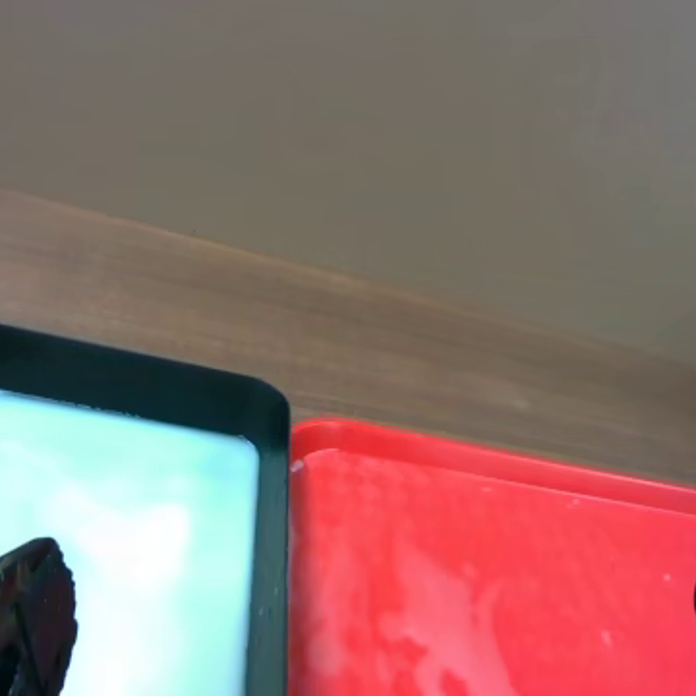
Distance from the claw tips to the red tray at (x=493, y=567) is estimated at 27.6 cm.
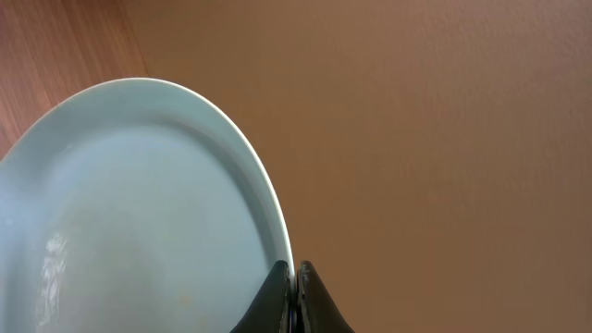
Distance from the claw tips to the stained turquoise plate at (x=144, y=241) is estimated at 8.3 cm.
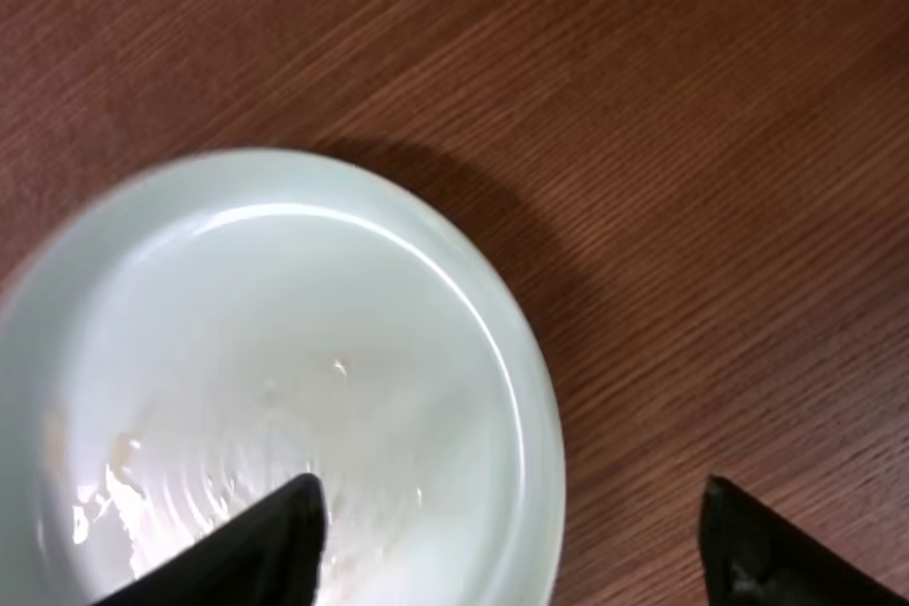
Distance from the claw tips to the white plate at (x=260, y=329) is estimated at 11.8 cm.
